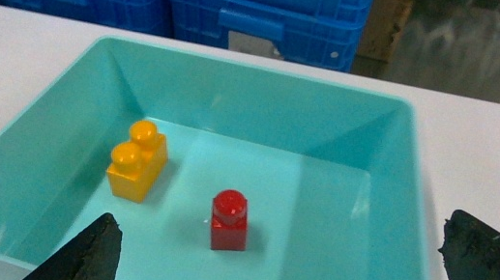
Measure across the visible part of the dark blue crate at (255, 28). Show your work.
Actual size ≈ 30.5 cm
Edges: (172, 9), (355, 52)
Size in the image = sqrt((355 - 172)^2 + (52 - 9)^2) = 188 px
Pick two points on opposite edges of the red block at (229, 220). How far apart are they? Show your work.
Actual size ≈ 3.0 cm
Edges: (211, 220), (247, 220)
Size in the image = 247 - 211 = 36 px
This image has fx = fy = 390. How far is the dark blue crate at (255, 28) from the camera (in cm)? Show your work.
Distance = focal length * actual size / size in the image = 390 * 30.5 / 188 = 63.3 cm
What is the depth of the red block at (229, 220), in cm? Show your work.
Distance = focal length * actual size / size in the image = 390 * 3.0 / 36 = 32.5 cm
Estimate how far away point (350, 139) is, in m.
0.397
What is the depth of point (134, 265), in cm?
32.8
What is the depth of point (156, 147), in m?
0.371
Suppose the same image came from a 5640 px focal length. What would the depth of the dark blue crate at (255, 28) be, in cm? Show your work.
Distance = focal length * actual size / size in the image = 5640 * 30.5 / 188 = 915.0 cm
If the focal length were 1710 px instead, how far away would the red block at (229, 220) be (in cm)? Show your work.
Distance = focal length * actual size / size in the image = 1710 * 3.0 / 36 = 142.5 cm
